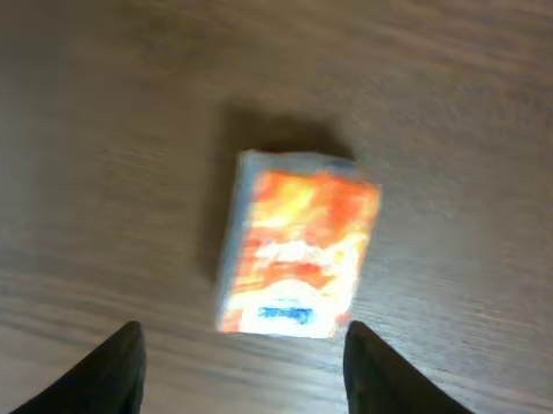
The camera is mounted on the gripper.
> Please report the distance between the lens and the packet. Round it. Don't use digits.
fourteen centimetres
> Right or left: which way to slide the gripper toward the packet?
right
